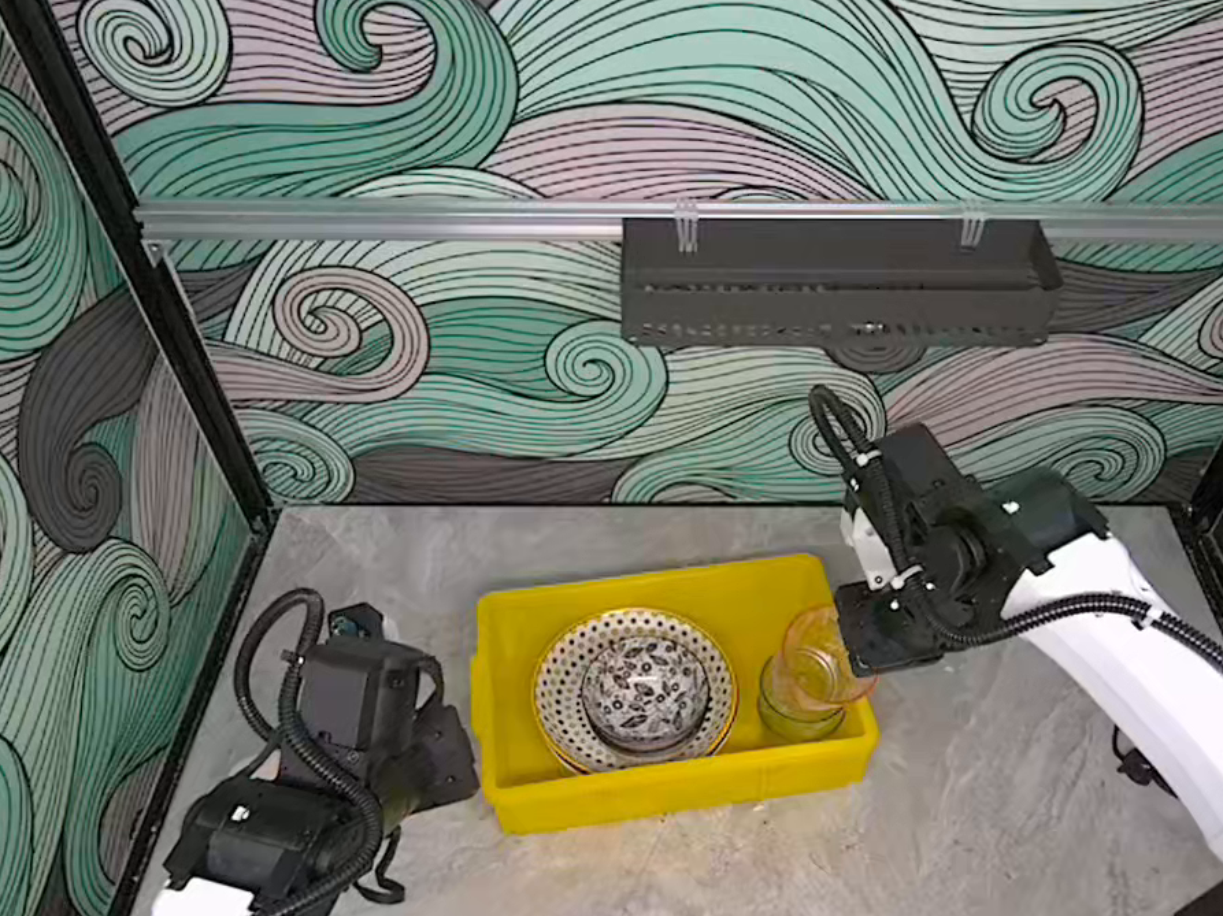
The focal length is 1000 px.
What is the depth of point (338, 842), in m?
0.51
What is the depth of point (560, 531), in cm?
121.7
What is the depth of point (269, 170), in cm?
95.2
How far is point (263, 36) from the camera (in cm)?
85.0
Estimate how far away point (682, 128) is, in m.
0.90
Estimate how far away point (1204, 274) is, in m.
1.04
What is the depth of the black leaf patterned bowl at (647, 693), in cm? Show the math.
Opposite edges: (647, 635), (647, 751)
Physical span ~ 10.9 cm
Span in the image = 751 - 635 = 116 px
Distance = focal length * physical span / span in the image = 1000 * 10.9 / 116 = 94.0 cm
